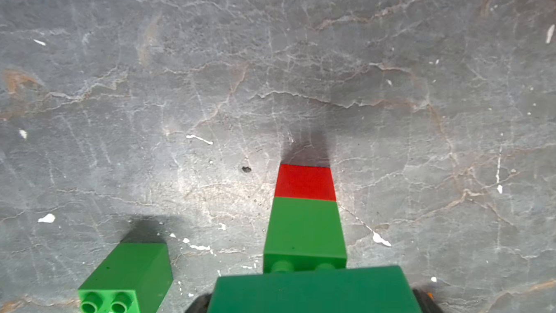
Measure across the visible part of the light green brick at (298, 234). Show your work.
True size: about 3.2 cm
Edges: (267, 234), (342, 234)
Size in the image = 342 - 267 = 75 px
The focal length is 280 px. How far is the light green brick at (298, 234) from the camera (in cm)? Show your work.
Distance = focal length * true size / size in the image = 280 * 3.2 / 75 = 11.9 cm
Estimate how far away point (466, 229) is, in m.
0.19
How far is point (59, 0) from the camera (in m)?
0.14
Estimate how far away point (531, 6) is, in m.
0.15
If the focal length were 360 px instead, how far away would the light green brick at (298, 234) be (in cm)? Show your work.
Distance = focal length * true size / size in the image = 360 * 3.2 / 75 = 15.4 cm
